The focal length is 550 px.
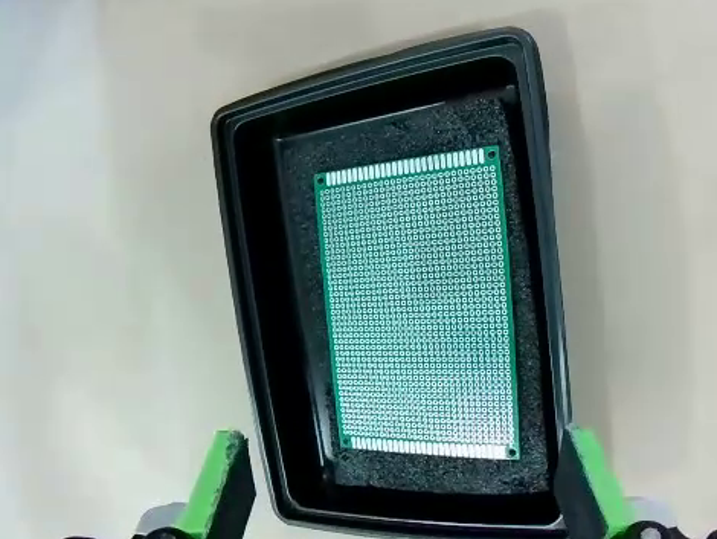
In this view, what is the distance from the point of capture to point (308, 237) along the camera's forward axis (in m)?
0.244

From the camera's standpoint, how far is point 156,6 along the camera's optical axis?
287 millimetres

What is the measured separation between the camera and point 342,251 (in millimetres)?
238

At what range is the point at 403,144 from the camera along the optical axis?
22.1cm

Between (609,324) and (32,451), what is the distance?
45.5cm

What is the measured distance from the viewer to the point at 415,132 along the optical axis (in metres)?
0.218

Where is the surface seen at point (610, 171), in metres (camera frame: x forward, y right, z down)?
(0.192, 0.096, -0.038)

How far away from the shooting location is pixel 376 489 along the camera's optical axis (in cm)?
23.8

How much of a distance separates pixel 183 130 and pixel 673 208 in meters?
0.242

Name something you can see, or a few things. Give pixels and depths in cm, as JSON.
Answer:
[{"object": "shallow black rectangular tray", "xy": [296, 414], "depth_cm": 24.5}, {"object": "thin bright-green perforated PCB", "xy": [418, 307], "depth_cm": 22.6}]

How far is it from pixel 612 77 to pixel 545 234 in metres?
0.072

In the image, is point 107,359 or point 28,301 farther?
point 28,301

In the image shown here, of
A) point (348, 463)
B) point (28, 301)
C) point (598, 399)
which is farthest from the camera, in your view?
point (28, 301)

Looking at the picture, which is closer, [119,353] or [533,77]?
[533,77]

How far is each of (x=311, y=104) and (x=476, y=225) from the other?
0.082 m

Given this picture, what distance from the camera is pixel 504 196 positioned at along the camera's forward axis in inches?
8.04

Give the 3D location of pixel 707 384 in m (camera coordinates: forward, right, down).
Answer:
(0.179, 0.134, 0.044)

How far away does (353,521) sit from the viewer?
0.734 ft
